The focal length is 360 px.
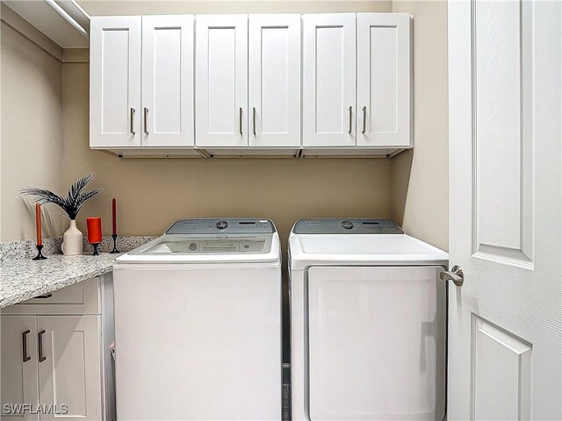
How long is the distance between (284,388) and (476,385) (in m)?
1.10

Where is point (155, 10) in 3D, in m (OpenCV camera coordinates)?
(-0.80, -1.28, 2.32)

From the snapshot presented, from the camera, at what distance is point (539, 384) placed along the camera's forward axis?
2.77ft

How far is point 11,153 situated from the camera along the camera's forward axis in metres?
1.89

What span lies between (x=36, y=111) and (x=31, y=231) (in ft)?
2.27

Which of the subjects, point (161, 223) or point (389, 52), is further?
point (161, 223)

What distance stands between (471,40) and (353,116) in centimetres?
85

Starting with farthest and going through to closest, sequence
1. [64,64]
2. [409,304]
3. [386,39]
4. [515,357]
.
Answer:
[64,64] > [386,39] > [409,304] > [515,357]

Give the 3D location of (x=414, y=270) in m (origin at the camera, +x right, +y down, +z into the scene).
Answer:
(0.52, 0.23, 1.40)

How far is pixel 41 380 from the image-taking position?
5.37 ft

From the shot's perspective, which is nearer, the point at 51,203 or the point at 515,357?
the point at 515,357

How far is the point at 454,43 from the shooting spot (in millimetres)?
1233

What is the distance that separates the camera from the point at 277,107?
1955 mm

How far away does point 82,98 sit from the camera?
2.36m

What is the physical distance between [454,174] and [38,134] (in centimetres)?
220

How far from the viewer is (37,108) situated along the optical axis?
6.85 feet

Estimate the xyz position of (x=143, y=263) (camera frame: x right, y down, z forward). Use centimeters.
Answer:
(-58, 22, 153)

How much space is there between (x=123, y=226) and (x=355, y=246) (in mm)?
1498

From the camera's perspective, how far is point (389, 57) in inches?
76.4

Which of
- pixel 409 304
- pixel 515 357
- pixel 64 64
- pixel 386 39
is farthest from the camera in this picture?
pixel 64 64

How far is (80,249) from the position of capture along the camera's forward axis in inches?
84.2

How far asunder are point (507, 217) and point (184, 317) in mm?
1221

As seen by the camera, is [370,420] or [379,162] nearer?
[370,420]
